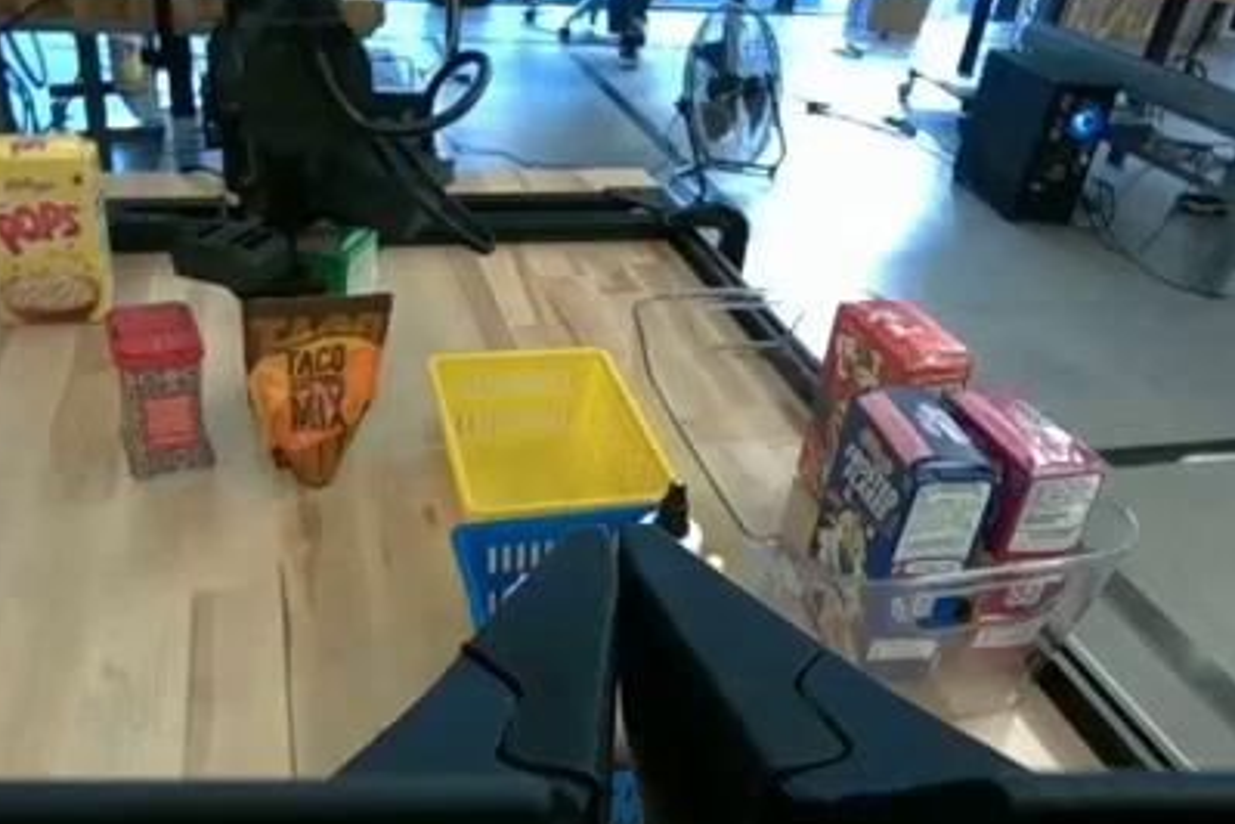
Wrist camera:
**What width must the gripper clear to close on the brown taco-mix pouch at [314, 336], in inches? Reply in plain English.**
The physical width of the brown taco-mix pouch at [314, 336] comes out to 2.7 inches.

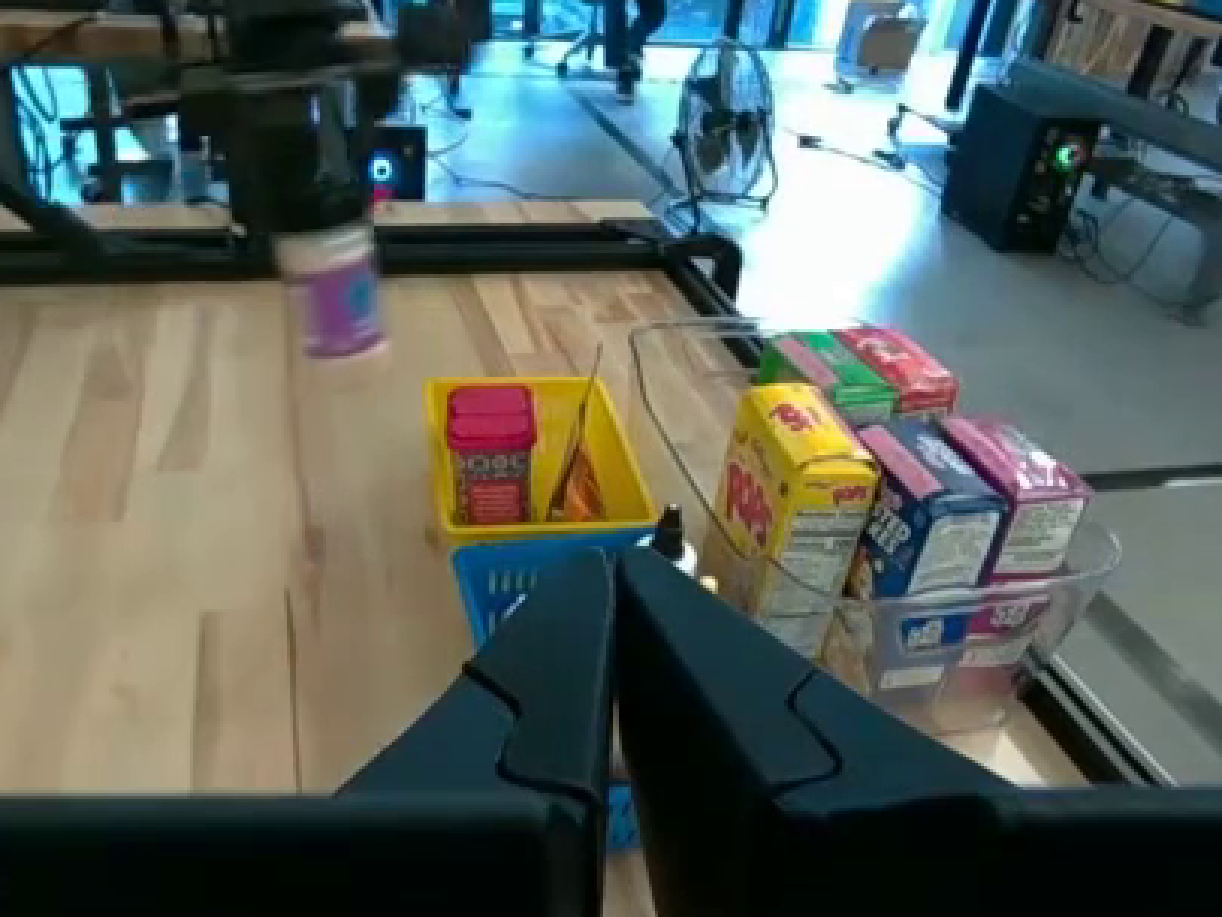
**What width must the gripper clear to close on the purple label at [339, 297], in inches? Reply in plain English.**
The physical width of the purple label at [339, 297] comes out to 1.6 inches.

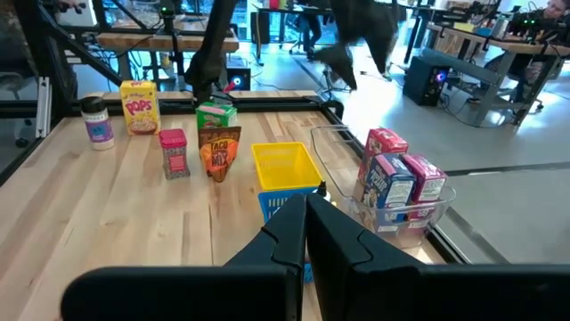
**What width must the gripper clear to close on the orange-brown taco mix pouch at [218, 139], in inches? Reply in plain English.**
The physical width of the orange-brown taco mix pouch at [218, 139] comes out to 2.7 inches.

